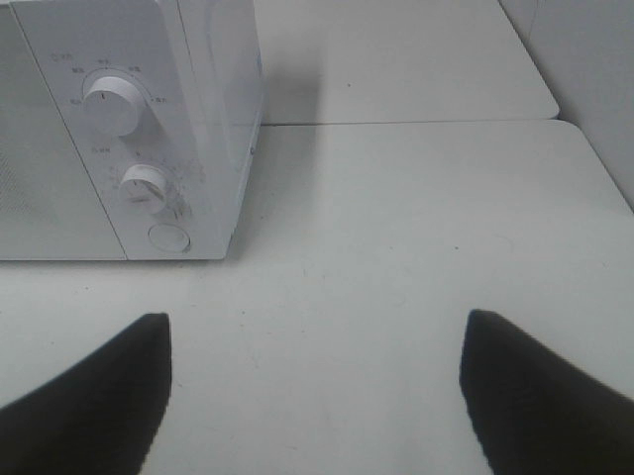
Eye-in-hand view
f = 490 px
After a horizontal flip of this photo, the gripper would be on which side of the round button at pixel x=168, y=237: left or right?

left

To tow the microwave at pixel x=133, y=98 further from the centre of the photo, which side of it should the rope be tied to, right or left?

left

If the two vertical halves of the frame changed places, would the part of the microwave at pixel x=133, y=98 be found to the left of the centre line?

no

